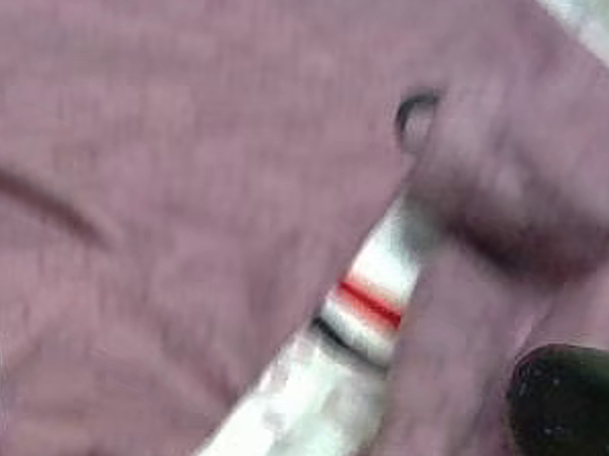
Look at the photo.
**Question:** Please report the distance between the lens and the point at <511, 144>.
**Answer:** The depth is 23.0 centimetres.

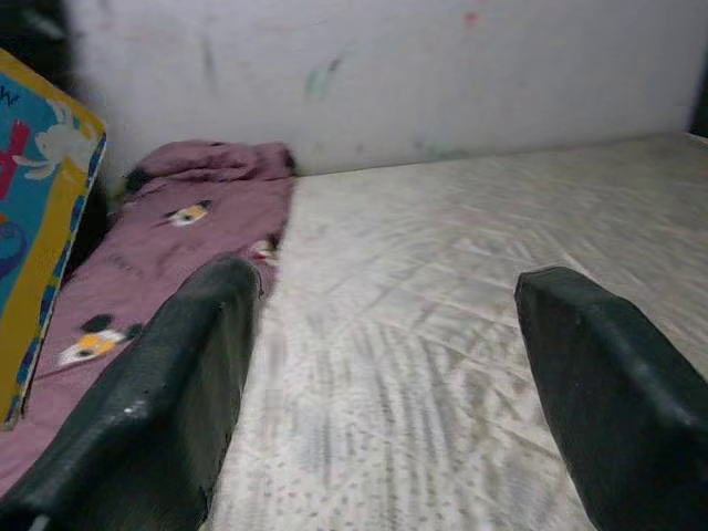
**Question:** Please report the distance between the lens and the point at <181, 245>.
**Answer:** The depth is 102.6 centimetres.

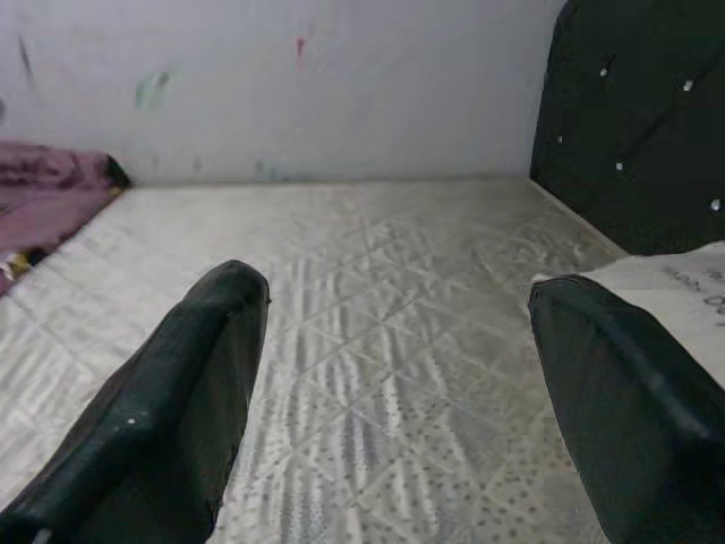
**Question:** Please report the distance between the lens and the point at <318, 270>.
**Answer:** The depth is 97.6 centimetres.

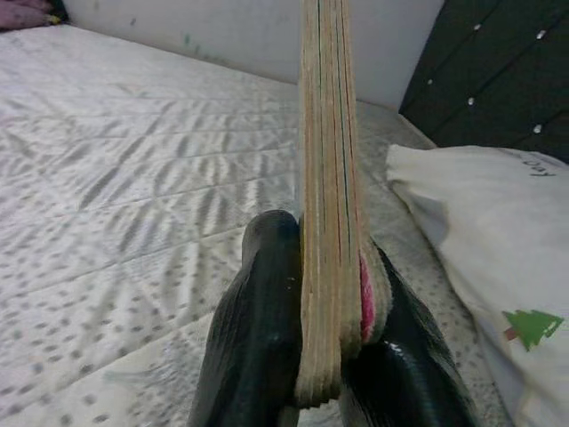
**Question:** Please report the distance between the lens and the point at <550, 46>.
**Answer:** The depth is 80.4 centimetres.

